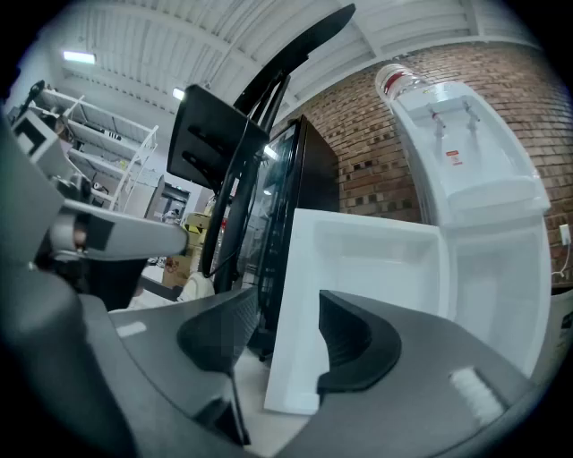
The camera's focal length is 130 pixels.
further back: pixel 197,292 or pixel 346,122: pixel 346,122
distance from camera to pixel 401,187: 21 in
depth of pixel 185,157: 15 in
relative depth pixel 175,145 wrt pixel 337,343: 10 in
depth of pixel 370,146: 27 in
